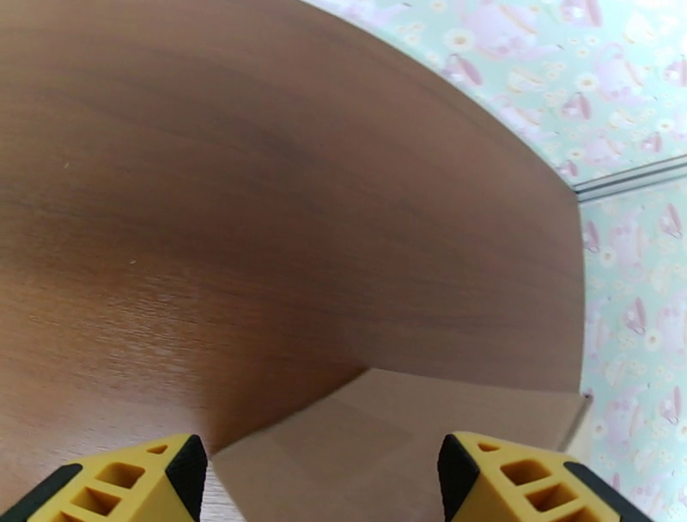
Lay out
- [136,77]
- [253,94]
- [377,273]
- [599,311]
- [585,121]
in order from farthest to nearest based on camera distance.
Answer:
1. [599,311]
2. [585,121]
3. [377,273]
4. [253,94]
5. [136,77]

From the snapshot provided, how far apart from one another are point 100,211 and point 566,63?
49.9cm

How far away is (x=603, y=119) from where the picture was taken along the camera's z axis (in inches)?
14.76

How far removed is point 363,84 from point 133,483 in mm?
317

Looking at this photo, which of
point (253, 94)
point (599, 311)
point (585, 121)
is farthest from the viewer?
point (599, 311)

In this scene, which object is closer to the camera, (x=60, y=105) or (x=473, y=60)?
(x=60, y=105)

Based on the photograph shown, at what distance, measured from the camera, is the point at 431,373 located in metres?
0.284

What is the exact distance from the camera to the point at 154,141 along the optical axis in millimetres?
195

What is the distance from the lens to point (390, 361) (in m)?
0.264

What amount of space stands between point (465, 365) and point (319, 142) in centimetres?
23.0

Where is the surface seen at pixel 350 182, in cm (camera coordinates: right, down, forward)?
(1.9, -6.5, 26.4)

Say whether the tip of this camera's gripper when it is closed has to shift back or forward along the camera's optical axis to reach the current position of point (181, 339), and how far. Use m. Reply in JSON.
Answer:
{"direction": "forward", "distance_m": 0.102}

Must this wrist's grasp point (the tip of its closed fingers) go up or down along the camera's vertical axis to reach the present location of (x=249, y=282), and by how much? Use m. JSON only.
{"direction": "up", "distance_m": 0.040}

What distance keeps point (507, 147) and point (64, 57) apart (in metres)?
0.479

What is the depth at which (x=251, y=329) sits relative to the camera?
0.214m

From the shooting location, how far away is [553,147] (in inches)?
19.09

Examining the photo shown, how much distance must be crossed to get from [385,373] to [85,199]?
0.753ft

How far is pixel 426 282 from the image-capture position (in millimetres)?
291

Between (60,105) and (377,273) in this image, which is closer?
(60,105)

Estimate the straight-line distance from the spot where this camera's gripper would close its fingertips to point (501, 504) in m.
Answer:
0.050

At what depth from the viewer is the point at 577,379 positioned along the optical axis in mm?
464

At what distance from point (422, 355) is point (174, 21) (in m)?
0.330

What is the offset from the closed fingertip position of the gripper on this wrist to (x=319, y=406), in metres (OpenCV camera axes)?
(-0.006, 0.039, 0.131)

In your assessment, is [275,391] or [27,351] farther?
[275,391]

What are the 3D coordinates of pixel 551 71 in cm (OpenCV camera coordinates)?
(28.6, -24.9, 32.9)

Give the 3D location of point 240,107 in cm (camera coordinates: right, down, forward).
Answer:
(-5.9, -11.1, 22.6)

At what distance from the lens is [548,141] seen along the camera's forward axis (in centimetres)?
47.5
